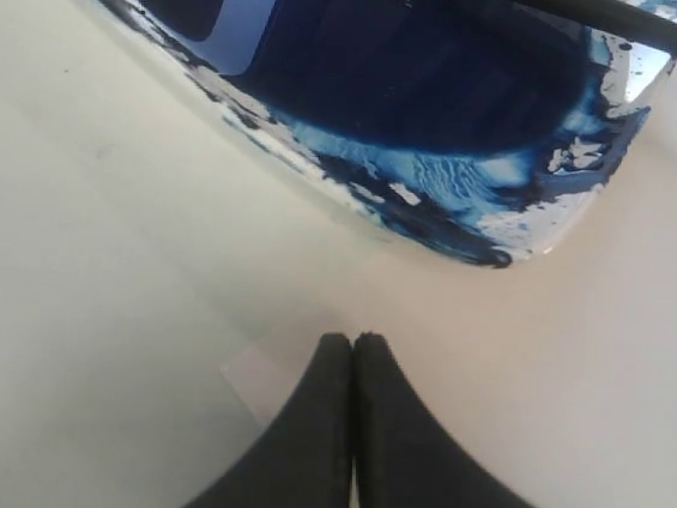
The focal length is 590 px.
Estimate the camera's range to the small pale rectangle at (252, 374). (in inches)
Close to 5.0 in.
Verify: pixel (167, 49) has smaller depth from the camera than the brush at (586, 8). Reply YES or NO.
YES
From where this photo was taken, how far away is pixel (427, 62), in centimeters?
Maybe 19.2 cm.
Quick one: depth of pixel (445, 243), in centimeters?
Looks like 12.9 cm.
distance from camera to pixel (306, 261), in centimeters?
About 14.4 cm from the camera.
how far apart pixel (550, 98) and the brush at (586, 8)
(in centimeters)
Somewhere around 3.4 cm.
